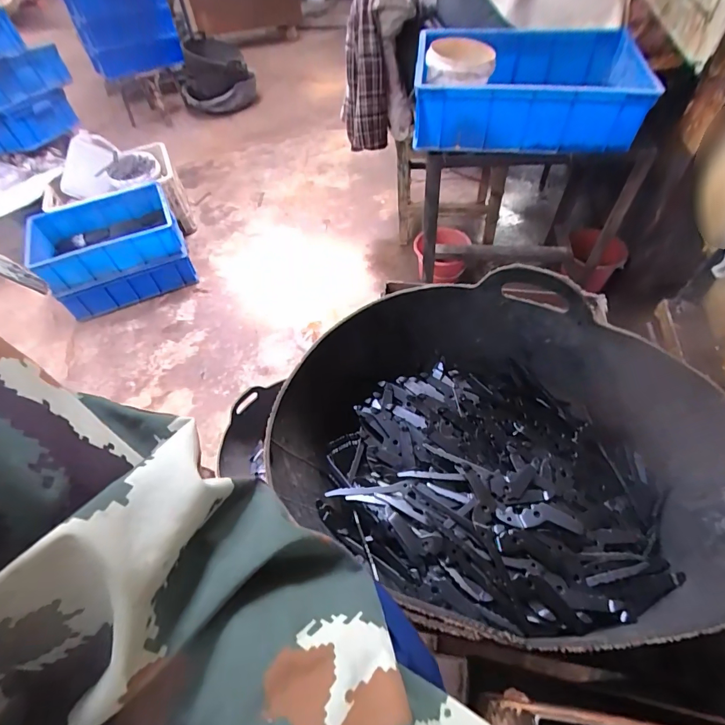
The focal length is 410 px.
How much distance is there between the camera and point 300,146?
8.440ft

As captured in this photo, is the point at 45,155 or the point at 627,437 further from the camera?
the point at 45,155

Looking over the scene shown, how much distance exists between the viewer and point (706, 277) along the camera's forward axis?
553 millimetres

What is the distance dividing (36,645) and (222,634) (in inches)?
2.66

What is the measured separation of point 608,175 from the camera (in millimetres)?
1448

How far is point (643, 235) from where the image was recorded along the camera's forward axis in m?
1.366

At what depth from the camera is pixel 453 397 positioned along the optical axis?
0.530 metres

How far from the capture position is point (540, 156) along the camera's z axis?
1013mm

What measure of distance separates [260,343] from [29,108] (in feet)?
5.399

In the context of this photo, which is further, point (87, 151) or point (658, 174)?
point (87, 151)

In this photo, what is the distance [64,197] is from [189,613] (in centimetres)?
245.8

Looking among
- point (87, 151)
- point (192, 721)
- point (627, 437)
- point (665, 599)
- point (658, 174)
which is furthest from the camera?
point (87, 151)

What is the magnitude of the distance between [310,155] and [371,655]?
2.815 m

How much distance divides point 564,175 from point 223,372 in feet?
5.770

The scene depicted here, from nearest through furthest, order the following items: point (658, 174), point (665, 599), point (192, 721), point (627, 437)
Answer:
point (192, 721) → point (665, 599) → point (627, 437) → point (658, 174)

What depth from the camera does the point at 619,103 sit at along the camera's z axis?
0.864 m

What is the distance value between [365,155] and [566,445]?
7.201 ft

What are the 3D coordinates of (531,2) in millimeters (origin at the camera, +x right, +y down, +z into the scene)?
(437, -930, 1080)

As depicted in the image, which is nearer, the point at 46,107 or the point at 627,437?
the point at 627,437

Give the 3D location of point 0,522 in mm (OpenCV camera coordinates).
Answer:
(-121, 54, 138)

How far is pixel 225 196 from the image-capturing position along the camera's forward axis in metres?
2.301

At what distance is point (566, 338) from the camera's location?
0.497 meters

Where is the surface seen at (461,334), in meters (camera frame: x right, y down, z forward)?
(0.132, -0.037, 0.551)
